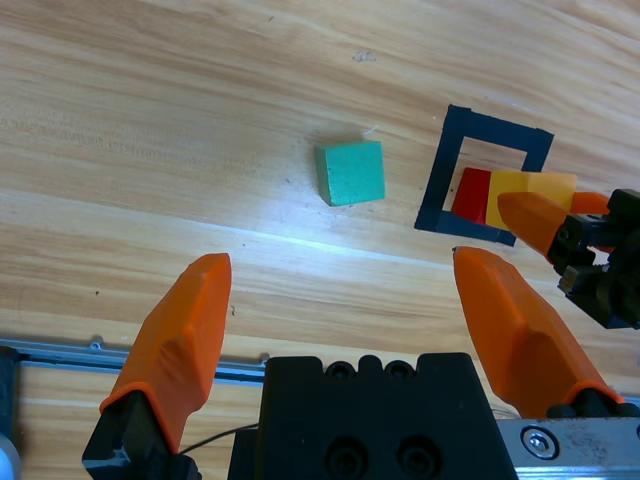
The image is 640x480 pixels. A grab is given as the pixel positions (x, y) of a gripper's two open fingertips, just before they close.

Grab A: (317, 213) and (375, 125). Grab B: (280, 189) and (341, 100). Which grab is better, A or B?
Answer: A

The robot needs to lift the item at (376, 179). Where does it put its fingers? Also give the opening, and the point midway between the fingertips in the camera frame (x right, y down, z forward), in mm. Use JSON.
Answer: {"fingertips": [[314, 123], [373, 210]], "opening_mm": 82, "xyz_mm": [20, -56, 299]}

